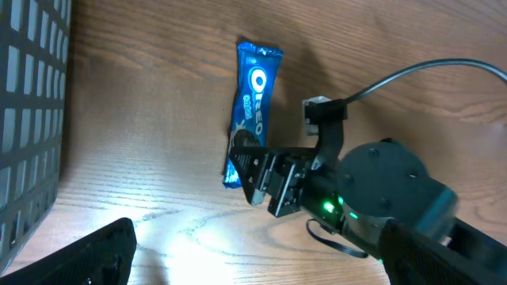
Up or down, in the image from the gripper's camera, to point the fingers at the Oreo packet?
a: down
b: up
b
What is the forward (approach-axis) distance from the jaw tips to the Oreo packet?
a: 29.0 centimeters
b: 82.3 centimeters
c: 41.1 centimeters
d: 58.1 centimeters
a
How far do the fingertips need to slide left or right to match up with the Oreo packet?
Right by 0.5 centimeters
